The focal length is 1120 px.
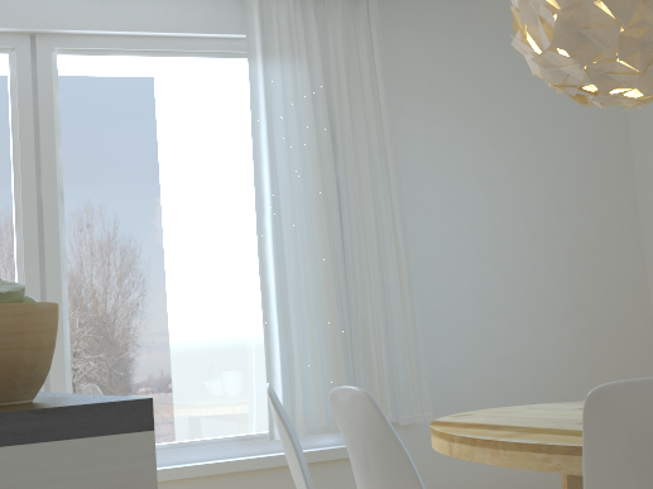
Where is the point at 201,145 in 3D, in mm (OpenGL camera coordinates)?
(-578, 456, -5151)

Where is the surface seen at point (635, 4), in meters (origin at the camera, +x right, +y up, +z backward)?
(0.80, 0.62, -2.86)

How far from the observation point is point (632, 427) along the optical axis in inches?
73.9

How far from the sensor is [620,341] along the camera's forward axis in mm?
5743

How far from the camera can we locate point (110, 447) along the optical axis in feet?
4.54

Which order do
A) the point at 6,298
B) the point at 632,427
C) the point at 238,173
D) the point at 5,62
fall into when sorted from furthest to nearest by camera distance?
the point at 238,173, the point at 5,62, the point at 632,427, the point at 6,298

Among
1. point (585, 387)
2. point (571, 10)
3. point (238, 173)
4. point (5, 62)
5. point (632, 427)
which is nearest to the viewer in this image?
point (632, 427)

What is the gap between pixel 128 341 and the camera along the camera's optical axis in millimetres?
4930

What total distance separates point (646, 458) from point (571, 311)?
385 cm

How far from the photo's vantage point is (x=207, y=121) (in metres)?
5.17

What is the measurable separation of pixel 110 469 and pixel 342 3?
4.21m

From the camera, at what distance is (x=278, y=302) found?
5.01 metres

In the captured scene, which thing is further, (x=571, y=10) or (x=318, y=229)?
(x=318, y=229)

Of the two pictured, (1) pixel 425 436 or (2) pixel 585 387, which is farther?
(2) pixel 585 387

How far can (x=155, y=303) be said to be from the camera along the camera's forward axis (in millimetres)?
4995

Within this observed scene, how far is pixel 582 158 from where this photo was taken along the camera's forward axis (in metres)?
5.79

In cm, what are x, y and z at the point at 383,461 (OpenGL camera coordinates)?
(13, -48, -253)

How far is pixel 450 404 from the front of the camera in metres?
5.35

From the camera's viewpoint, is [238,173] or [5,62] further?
[238,173]

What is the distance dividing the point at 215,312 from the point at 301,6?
1.49m

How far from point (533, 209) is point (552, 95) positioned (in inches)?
24.5

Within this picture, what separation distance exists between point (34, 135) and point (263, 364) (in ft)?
4.75

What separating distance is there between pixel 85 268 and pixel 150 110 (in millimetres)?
778
